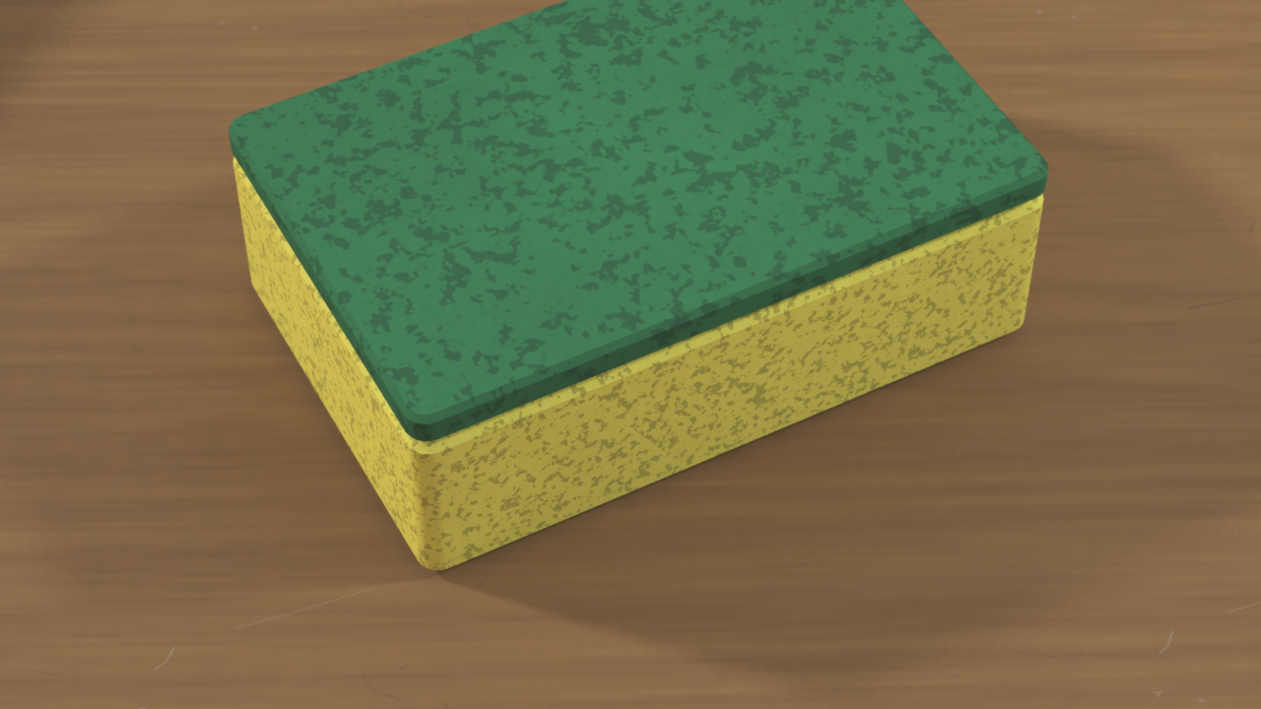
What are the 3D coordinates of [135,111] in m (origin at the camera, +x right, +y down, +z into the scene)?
(-0.091, -0.044, 0.501)

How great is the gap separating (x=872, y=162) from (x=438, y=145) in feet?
0.23

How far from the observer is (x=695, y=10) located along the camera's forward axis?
0.46 m

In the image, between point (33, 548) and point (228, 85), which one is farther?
point (228, 85)

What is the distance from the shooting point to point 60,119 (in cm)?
50.0

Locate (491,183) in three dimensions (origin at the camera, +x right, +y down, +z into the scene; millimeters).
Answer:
(-22, -27, 434)

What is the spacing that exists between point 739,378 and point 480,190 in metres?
0.05

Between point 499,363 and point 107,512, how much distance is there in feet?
0.25

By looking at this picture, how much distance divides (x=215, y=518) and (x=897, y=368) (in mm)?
115

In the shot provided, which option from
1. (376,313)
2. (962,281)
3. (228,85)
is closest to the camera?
(376,313)

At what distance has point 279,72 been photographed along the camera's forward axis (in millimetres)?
508

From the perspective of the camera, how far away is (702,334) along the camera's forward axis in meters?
0.42

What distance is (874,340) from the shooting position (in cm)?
44.5

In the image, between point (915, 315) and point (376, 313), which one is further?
point (915, 315)

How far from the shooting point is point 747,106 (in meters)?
0.45

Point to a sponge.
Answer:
(627, 244)

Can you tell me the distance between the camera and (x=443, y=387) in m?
0.41

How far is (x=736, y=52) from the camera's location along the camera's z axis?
0.45 m
